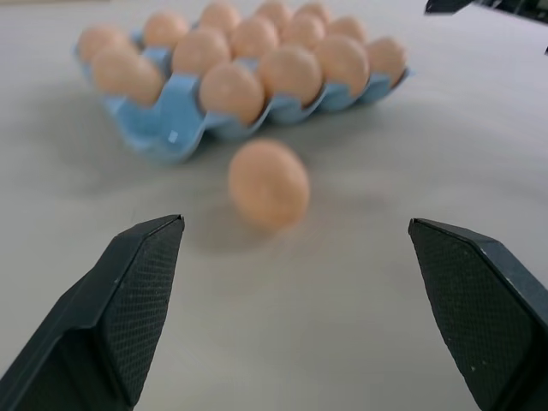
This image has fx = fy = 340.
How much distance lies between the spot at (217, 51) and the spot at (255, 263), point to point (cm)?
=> 15.9 cm
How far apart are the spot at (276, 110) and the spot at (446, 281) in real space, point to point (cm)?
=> 18.6 cm
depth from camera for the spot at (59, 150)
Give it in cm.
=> 21.5 cm
